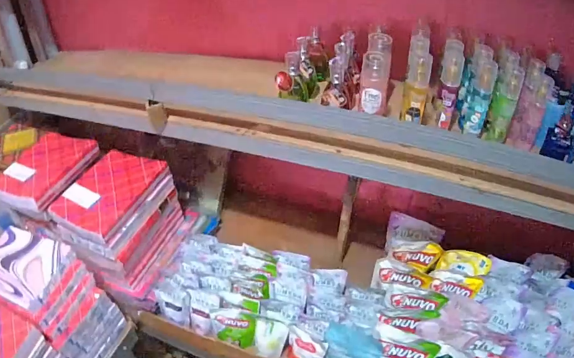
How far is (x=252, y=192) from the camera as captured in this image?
1051 millimetres

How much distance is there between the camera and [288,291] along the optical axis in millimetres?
779

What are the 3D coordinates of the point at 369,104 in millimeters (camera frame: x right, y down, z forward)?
(141, -121, 616)

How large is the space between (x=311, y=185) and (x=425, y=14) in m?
0.512

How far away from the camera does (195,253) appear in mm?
838

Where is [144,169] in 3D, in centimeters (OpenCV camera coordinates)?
(-32.5, -2.2, 83.1)

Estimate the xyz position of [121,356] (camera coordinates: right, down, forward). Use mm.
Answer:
(-381, 444, 797)

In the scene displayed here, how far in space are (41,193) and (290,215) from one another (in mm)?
630

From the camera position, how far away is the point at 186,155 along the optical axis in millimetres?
1039

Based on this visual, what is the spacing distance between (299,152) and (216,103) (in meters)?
0.164

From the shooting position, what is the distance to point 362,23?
75.8cm

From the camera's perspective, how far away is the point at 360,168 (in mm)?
603

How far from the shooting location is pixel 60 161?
31.23 inches

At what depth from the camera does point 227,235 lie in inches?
42.85

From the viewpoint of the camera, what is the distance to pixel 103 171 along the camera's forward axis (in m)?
0.833
